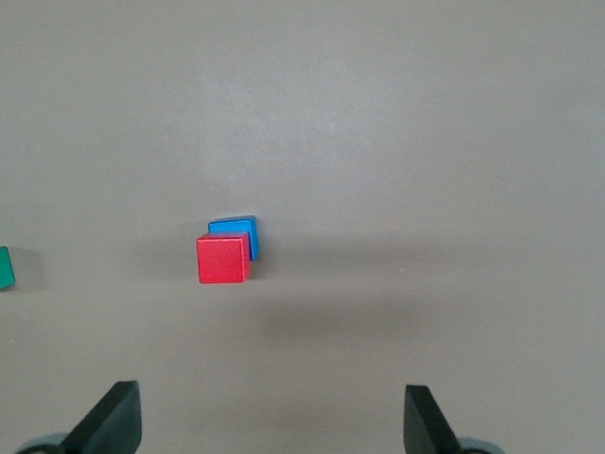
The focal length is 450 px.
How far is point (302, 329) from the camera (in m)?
0.582
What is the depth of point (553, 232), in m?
0.563
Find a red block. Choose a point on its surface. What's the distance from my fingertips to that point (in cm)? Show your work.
Where the fingertips would meet: at (276, 394), depth: about 16.4 cm
Red block: at (224, 262), depth: about 47.3 cm
Ahead = object depth - fingertip depth = 47.3 - 16.4 = 30.9 cm
Right of the fingertips: about -7.5 cm
Down from the fingertips: about -2.6 cm
Total distance = sqrt(ahead^2 + right^2 + down^2) = sqrt(30.9^2 + (-7.5)^2 + (-2.6)^2) = 31.9 cm
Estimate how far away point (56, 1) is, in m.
0.532
